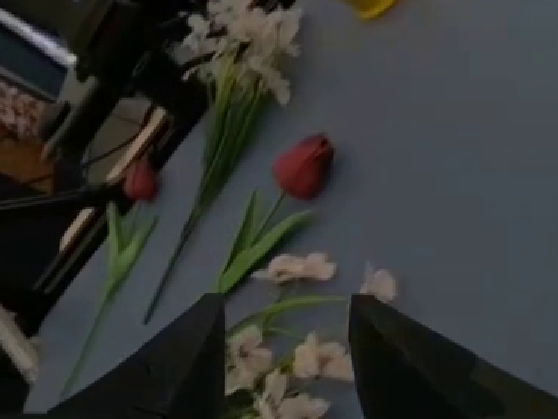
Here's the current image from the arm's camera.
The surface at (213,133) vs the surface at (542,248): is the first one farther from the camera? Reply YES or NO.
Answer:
YES
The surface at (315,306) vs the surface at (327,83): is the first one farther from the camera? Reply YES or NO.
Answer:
NO
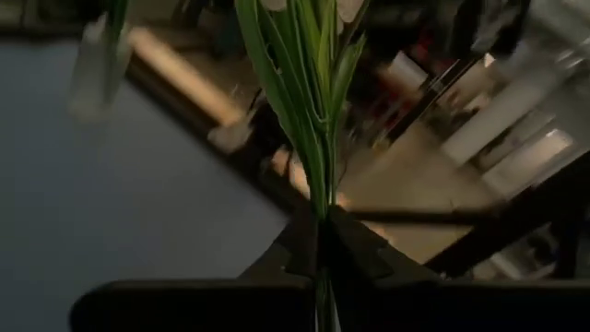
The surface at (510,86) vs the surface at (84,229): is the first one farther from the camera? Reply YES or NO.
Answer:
YES
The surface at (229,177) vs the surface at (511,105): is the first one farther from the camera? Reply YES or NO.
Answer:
NO
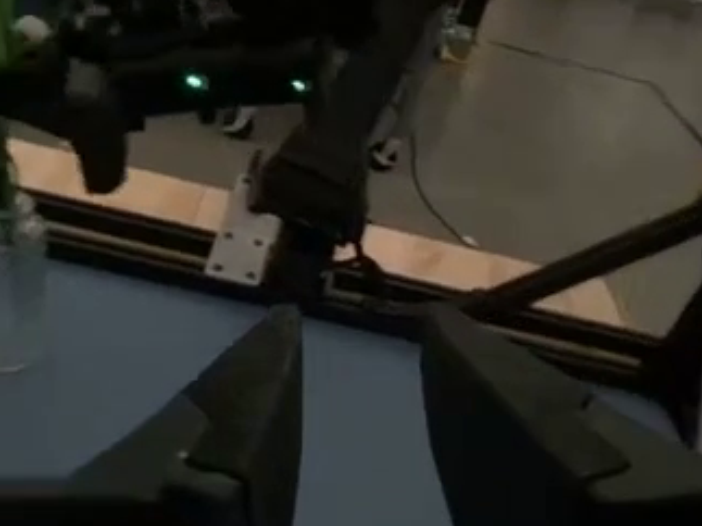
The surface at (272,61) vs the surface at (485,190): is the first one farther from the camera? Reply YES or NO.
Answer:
NO
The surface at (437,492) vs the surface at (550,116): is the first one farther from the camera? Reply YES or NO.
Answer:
NO
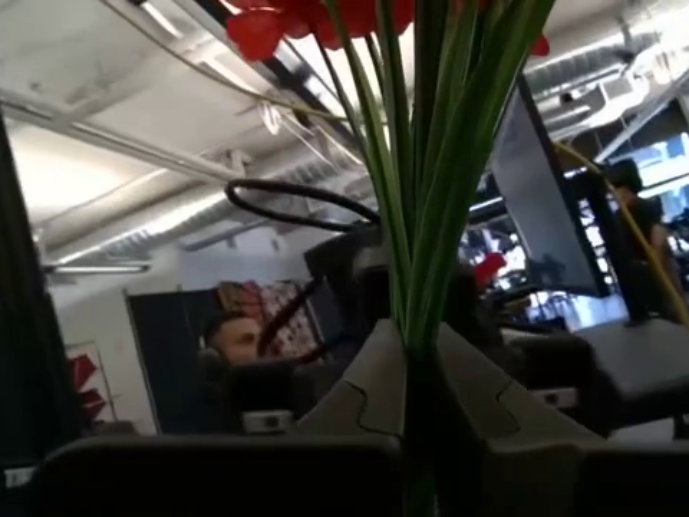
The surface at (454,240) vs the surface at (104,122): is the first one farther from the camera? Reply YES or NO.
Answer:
NO
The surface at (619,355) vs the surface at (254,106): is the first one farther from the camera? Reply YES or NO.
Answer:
NO
